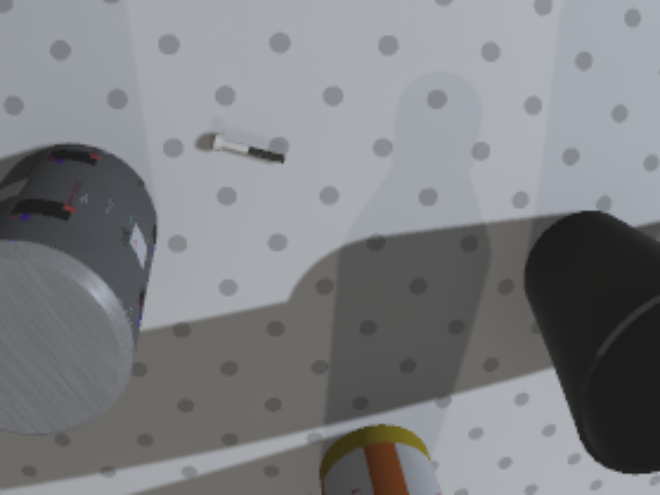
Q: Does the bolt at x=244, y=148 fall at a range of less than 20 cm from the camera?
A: No
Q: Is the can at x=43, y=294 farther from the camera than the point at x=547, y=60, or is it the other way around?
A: The point at x=547, y=60 is the more distant one.
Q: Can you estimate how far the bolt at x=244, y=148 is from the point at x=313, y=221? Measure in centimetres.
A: About 4.7 cm apart.
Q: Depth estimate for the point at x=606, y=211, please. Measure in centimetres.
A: It's 35.0 cm away.
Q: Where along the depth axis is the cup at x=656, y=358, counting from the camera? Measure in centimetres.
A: Looks like 33.2 cm.
